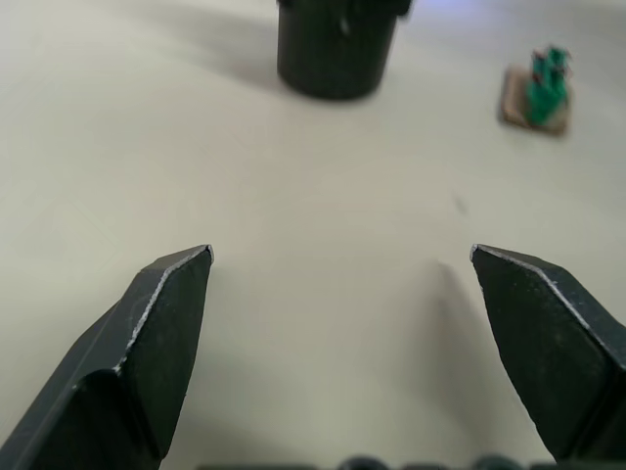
- camera to pixel (145, 446) distance pls
(in centimeters) A rough figure will do.
= 6
- Report the depth value at pixel (595, 338). (in centimeters) A rough figure will do.
= 6
- Pixel (339, 108) from pixel (162, 297), distance? (in centimeters) A rough figure will do.
= 11
- Report the depth value at pixel (565, 443). (in centimeters) A rough figure will do.
= 6
- Which one is farther, camera-wise: pixel (182, 339) or pixel (339, 108)?
= pixel (339, 108)
- So is pixel (576, 365) further from the camera than 3 cm, would you say? Answer yes or no.
= Yes.
- Find the distance between pixel (162, 297) and the camera. (in centimeters) A rough figure will do.
= 7
